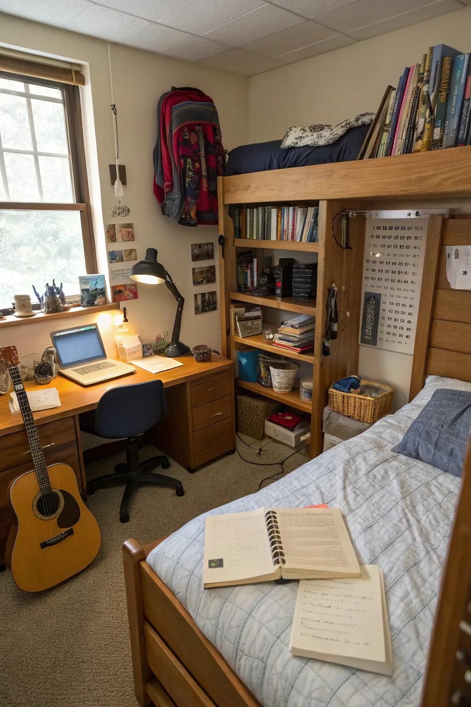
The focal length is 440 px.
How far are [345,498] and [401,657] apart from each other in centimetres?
59

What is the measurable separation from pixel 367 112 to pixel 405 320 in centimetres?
118

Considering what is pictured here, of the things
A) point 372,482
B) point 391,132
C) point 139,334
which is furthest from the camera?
point 139,334

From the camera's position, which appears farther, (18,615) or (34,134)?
(34,134)

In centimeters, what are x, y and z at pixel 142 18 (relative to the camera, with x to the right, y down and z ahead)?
(-46, -166, 217)

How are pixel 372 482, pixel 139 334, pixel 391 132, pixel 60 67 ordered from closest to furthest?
pixel 372 482 → pixel 391 132 → pixel 60 67 → pixel 139 334

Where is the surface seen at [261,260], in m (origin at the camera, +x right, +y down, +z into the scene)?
(0.18, -0.65, 3.05)

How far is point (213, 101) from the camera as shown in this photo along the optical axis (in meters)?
3.03

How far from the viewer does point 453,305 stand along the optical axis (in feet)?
7.39

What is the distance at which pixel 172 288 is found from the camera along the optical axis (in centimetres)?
288

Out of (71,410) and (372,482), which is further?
(71,410)

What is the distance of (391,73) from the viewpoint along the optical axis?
2418 mm

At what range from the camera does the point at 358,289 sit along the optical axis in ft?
8.77

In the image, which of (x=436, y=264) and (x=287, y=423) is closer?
(x=436, y=264)

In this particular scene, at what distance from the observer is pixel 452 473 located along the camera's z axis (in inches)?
68.1

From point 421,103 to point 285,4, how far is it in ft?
2.68

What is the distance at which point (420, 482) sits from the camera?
5.50 ft

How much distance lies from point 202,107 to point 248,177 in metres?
0.54

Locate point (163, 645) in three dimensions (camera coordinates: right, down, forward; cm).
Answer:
(-22, 89, 134)

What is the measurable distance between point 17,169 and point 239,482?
2225 mm

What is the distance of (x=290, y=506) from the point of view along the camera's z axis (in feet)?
5.00

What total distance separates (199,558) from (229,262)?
85.1 inches

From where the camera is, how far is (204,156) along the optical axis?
2824mm
